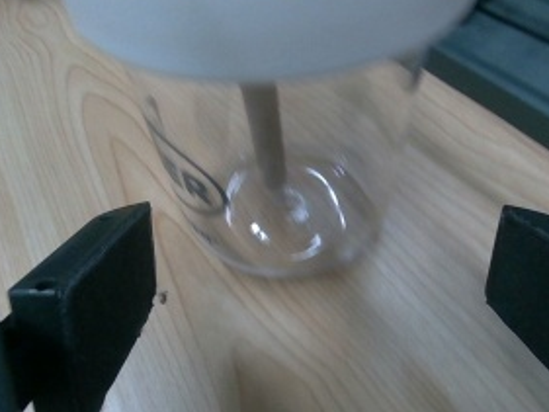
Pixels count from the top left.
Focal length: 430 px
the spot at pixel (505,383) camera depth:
118 millimeters
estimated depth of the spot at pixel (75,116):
200 millimeters
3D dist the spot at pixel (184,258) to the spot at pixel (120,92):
106 millimeters
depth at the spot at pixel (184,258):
149 millimeters
